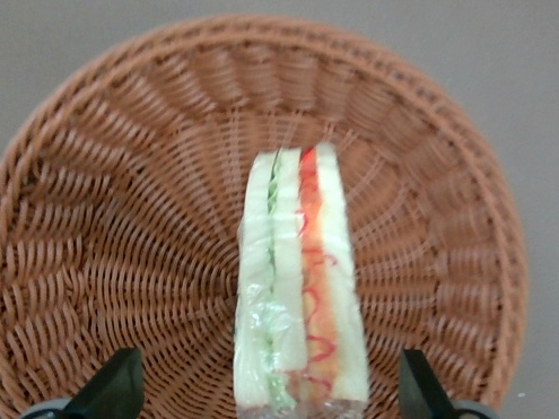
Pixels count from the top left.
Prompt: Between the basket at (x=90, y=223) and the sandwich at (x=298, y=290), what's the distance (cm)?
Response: 15.9cm

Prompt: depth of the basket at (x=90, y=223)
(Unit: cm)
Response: 27.2cm

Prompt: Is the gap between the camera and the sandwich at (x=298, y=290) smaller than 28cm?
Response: yep

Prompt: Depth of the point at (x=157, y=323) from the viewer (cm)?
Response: 27.5cm

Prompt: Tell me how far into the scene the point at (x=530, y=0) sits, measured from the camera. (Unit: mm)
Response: 266mm

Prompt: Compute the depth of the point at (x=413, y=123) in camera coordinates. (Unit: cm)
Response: 23.2cm

